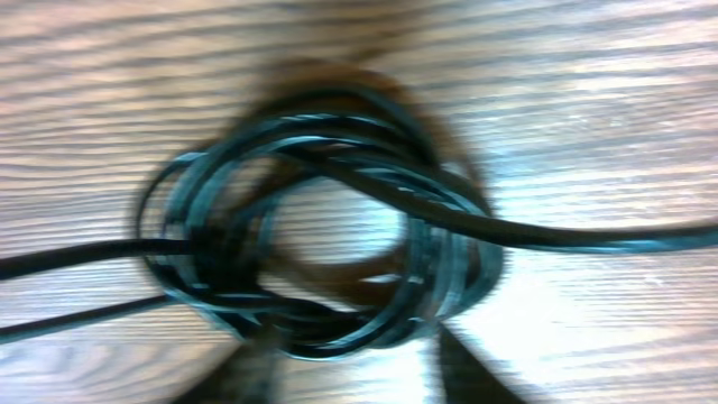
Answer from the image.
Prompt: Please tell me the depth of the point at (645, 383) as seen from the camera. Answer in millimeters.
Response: 169mm

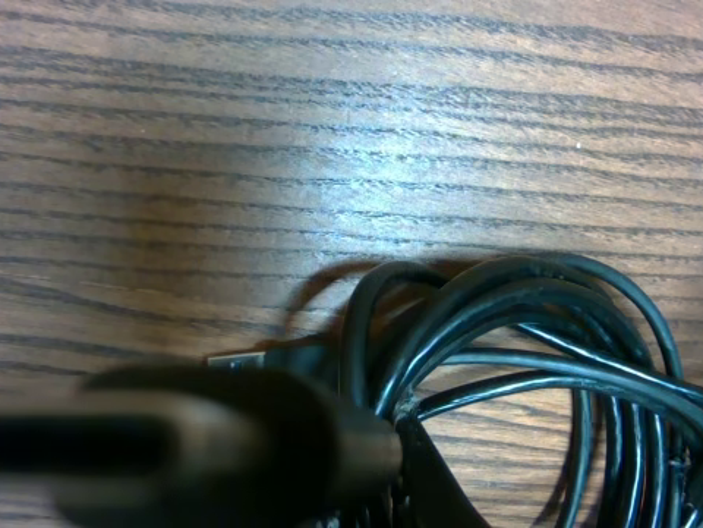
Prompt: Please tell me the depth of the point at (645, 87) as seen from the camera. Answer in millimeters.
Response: 128mm

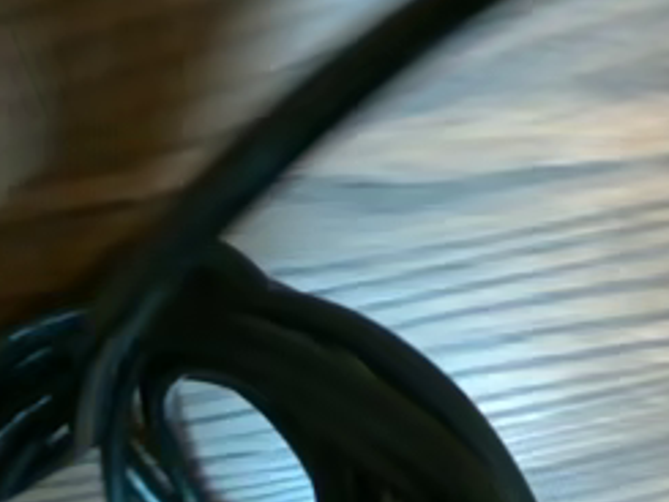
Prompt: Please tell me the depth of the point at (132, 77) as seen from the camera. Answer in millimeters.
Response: 127mm

